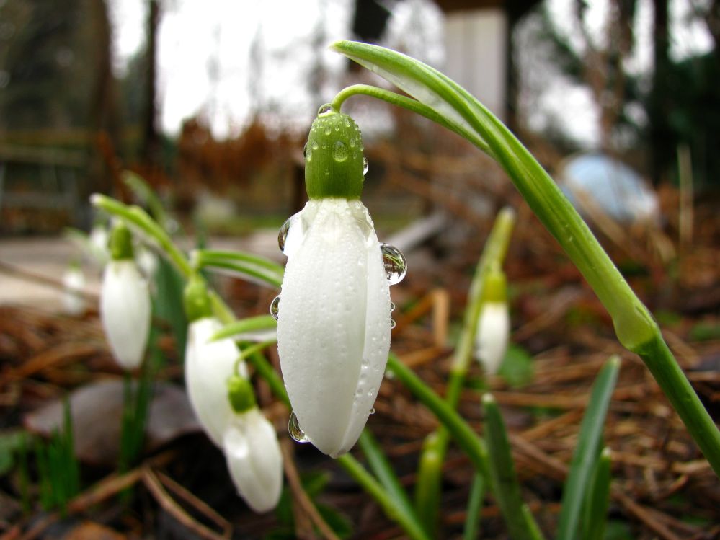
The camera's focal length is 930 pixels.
Q: The narrow grass blade seen at x=586, y=450 is how far from the camera (cm)? Leave out the unit.
A: 10
Q: From the narrow grass blade seen at x=586, y=450, how far is the green bud seen at x=334, y=156 (cm)? Leave out the unit.
A: 5
Q: What's the range from the camera to the curved green stem seen at x=409, y=107 (cm)? Leave out the unit.
A: 7
